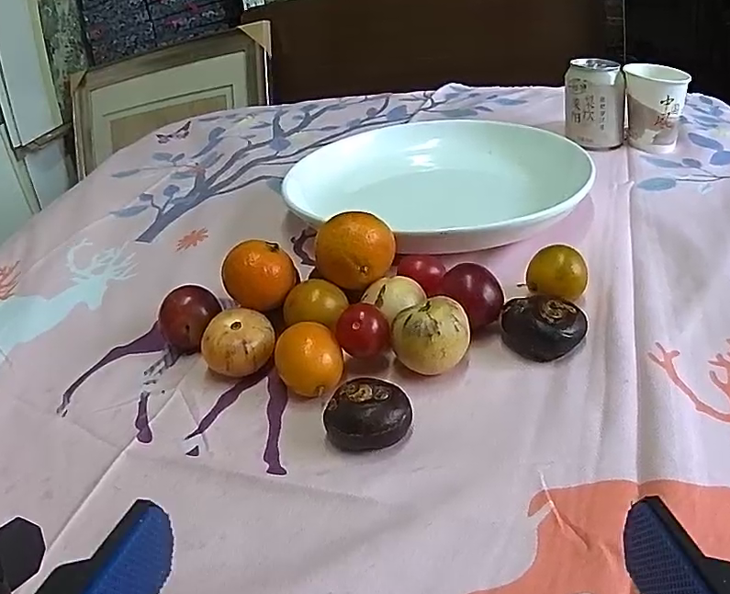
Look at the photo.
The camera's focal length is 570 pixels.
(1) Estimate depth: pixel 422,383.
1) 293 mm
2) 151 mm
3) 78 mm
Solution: 1)
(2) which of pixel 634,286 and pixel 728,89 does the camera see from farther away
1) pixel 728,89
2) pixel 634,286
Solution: 1)
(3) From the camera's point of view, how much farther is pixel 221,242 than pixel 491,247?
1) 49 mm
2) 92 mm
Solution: 2)
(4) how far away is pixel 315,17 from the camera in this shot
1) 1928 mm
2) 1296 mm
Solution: 2)
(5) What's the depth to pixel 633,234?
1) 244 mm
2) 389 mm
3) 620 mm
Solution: 2)
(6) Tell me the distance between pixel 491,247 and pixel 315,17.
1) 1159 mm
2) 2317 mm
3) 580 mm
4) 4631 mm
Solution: 1)
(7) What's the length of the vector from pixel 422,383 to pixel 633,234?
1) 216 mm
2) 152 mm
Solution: 1)
